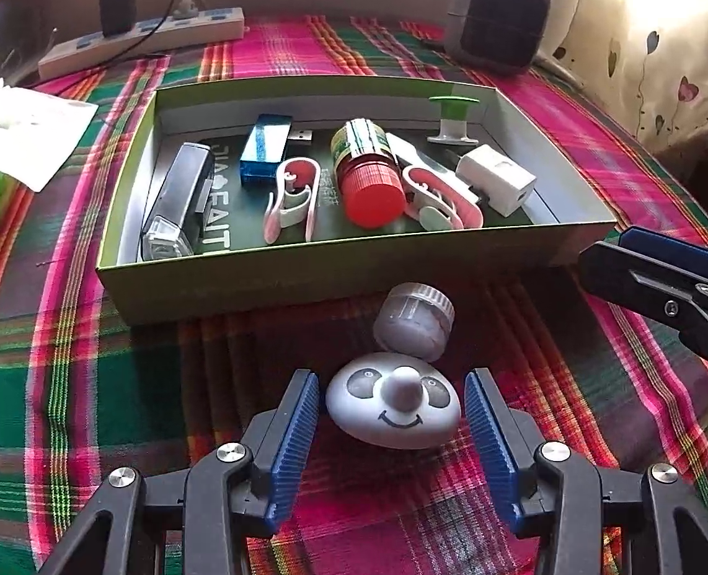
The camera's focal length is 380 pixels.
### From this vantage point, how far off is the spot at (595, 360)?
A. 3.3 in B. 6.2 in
B

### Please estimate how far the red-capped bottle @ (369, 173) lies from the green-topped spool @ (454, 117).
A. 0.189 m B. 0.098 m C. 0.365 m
B

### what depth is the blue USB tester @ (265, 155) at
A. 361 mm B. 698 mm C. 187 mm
C

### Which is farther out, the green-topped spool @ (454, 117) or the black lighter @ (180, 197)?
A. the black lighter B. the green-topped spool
B

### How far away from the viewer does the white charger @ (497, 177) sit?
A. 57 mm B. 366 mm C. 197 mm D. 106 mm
C

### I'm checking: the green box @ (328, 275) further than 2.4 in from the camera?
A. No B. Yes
B

